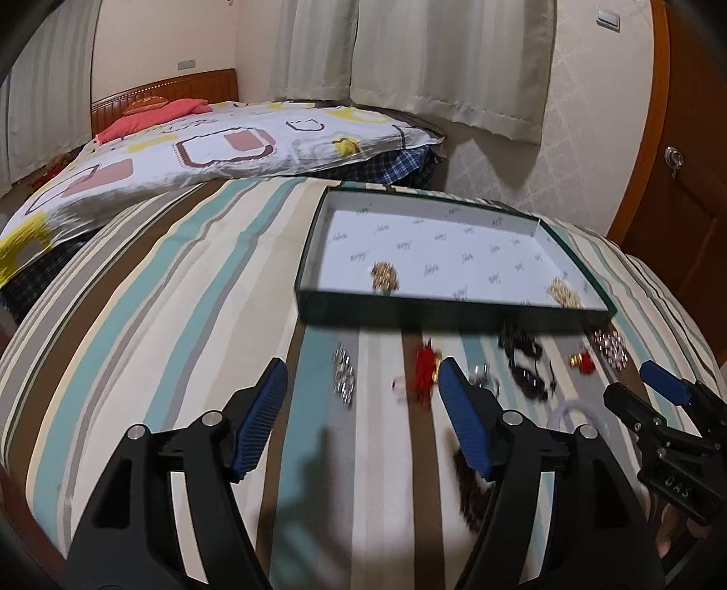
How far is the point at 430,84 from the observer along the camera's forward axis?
77.8cm

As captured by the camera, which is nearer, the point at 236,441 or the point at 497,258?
the point at 236,441

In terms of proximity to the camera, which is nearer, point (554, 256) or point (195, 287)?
point (195, 287)

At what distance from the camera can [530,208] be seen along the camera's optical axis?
85.1 centimetres

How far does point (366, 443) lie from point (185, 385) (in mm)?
126

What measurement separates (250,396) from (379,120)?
41.52 inches

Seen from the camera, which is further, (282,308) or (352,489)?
(282,308)

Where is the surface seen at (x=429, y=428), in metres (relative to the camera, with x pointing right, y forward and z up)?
(0.041, 0.158, -0.085)

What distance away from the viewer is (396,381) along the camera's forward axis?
0.183 meters

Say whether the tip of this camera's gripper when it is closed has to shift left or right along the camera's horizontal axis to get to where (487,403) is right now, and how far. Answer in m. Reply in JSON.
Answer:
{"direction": "right", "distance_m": 0.041}

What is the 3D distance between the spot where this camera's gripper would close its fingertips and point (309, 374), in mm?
65

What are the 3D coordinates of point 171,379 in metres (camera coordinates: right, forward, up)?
(-0.136, 0.158, -0.061)

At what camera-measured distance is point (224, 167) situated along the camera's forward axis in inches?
20.44

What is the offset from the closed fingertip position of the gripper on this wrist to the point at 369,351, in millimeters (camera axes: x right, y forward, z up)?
(4, 70, -7)

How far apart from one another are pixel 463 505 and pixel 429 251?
25.8 centimetres

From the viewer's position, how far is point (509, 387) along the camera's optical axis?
18.3 cm

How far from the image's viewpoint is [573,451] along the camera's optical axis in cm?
5.3

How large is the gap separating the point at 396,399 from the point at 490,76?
39.07 inches

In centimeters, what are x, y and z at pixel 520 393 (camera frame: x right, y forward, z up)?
(11.9, 17.9, -7.6)

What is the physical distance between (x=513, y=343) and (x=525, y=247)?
0.214 m

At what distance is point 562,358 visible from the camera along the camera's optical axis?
20.6 cm

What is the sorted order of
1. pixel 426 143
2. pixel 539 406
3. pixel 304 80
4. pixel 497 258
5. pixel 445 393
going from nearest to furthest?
pixel 445 393
pixel 539 406
pixel 497 258
pixel 426 143
pixel 304 80

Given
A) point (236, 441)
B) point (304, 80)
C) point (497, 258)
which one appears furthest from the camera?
point (304, 80)

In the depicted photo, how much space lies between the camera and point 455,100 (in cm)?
80.5

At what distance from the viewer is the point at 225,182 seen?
0.454 m

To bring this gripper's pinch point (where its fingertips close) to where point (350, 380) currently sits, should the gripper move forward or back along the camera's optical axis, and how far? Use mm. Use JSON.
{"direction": "forward", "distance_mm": 50}

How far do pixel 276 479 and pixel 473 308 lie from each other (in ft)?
0.584
